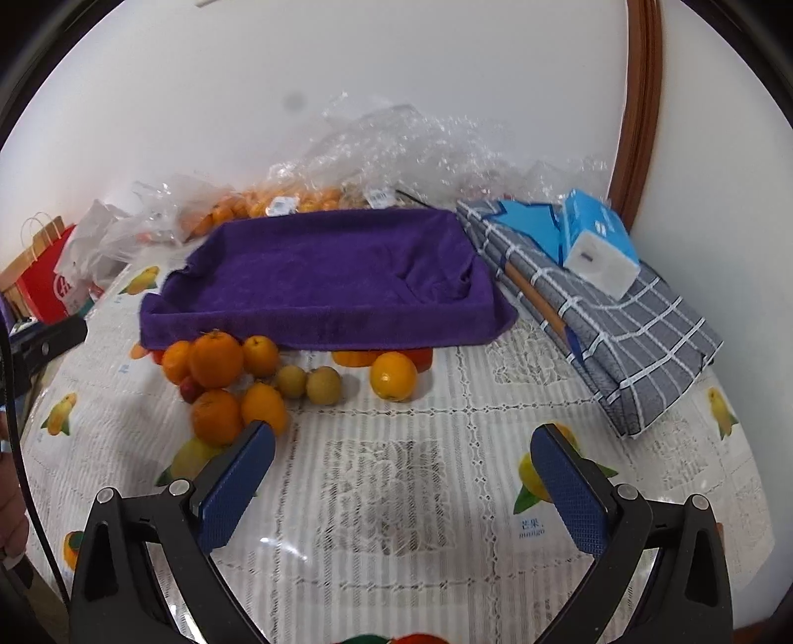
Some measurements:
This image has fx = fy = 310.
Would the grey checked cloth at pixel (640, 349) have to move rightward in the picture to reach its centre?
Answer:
no
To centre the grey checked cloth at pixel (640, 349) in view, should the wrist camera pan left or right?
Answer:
right
